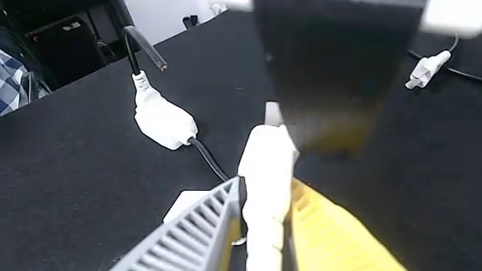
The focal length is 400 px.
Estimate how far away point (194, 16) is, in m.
1.717
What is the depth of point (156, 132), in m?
0.317
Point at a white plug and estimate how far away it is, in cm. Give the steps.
Position in the image: (163, 122)
Endpoints: (135, 95), (188, 144)
Span in the image = √((188 − 135)² + (144 − 95)²) = 72 px
Actual span ≈ 6.1 cm
Depth = focal length × actual span ÷ span in the image = 400 × 6.1 ÷ 72 = 33.9 cm
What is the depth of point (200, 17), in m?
1.719
